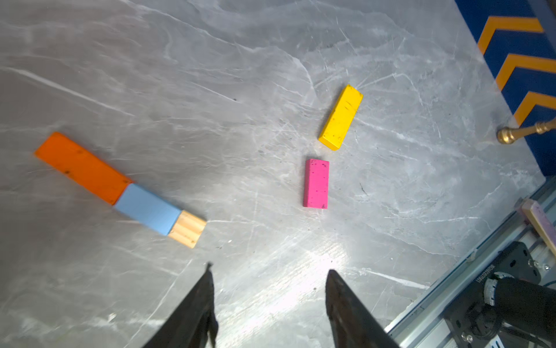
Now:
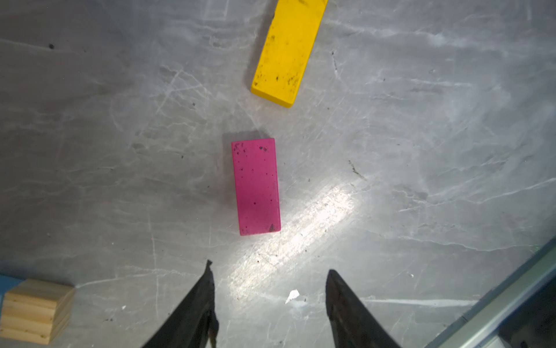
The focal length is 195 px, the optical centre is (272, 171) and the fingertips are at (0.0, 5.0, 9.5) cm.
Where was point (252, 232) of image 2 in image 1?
[313, 206]
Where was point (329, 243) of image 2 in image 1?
[347, 227]
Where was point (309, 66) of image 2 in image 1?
[346, 134]
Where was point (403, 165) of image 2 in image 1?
[386, 192]
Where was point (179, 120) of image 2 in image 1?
[283, 144]
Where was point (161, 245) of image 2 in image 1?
[259, 207]
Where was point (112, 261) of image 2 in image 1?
[232, 210]
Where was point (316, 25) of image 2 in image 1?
[351, 118]
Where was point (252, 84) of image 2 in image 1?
[322, 135]
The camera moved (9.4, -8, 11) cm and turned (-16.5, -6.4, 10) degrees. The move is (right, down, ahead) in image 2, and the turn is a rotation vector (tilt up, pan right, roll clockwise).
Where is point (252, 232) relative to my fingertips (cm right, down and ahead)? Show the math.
Match in image 1: (313, 206)
Lens distortion: small
Without the rotation = (313, 206) rotated by (16.5, 6.4, -10) degrees = (337, 140)
Shift in y = 140 - 232 = -92 px
Pixels from centre = 140 - 171 = -31 px
Depth = (focal length × move down - pixels from centre × move ahead) / shift = (195 × (-8) - (-31) × 11) / (-92) = (-1560 - (-341)) / (-92) = -1219 / (-92) = 13.2 cm
Right of the camera ≈ -1.4 cm
Down from the camera ≈ 3.9 cm
From the fingertips = (right, down, depth) - fingertips = (-1.4, 3.9, 13.2) - (0.0, 5.0, 9.5) = (-1.4, -1.1, 3.7) cm
Between the fingers? no
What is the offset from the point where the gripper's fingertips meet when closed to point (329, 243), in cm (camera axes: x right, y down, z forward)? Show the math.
Match in image 1: (347, 227)
Lens distortion: small
Without the rotation = (347, 227) rotated by (16.5, 6.4, -10) degrees = (374, 155)
Shift in y = 155 - 243 = -88 px
Pixels from centre = 155 - 171 = -16 px
Depth = (focal length × move down - pixels from centre × move ahead) / shift = (195 × (-8) - (-16) × 11) / (-88) = (-1560 - (-176)) / (-88) = -1384 / (-88) = 15.7 cm
Right of the camera ≈ 4.6 cm
Down from the camera ≈ 5.5 cm
From the fingertips = (right, down, depth) - fingertips = (4.6, 5.5, 15.7) - (0.0, 5.0, 9.5) = (4.6, 0.5, 6.2) cm
Between the fingers? no
